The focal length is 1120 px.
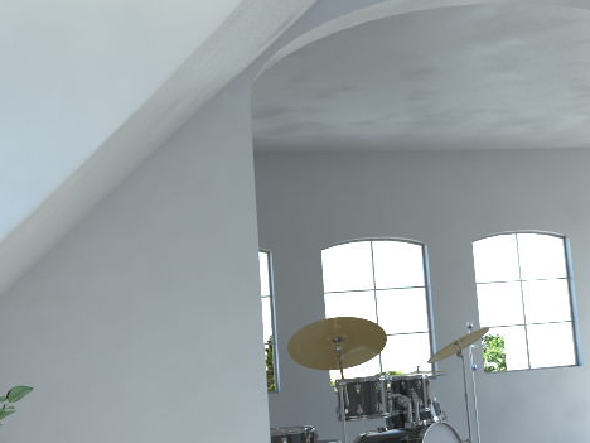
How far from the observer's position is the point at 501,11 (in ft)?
19.9

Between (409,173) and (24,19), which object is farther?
(409,173)

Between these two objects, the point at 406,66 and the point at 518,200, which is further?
the point at 518,200

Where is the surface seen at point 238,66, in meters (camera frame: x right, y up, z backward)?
(-0.20, 0.55, -4.00)

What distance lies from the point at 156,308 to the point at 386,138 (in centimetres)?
542

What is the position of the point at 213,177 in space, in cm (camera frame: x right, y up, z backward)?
(-30, 17, -422)

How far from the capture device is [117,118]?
289 centimetres

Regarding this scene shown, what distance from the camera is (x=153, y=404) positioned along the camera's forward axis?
160 inches

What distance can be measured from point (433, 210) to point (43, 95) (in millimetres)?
7270

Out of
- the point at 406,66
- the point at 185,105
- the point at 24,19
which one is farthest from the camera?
the point at 406,66

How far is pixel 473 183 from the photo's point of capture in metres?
9.99

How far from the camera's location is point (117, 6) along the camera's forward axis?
109 inches

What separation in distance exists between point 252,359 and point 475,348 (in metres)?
5.49

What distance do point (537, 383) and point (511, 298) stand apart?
2.57 ft

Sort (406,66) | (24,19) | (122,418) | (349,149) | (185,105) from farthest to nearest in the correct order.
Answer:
1. (349,149)
2. (406,66)
3. (122,418)
4. (185,105)
5. (24,19)

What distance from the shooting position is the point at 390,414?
23.6ft

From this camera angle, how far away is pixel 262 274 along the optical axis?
958 centimetres

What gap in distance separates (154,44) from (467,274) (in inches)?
288

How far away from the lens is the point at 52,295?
405 cm

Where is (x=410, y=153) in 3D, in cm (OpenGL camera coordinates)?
(103, 61, -991)

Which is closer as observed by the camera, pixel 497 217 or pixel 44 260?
pixel 44 260

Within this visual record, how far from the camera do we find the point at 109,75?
9.37 feet

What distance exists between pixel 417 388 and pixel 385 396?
44 cm
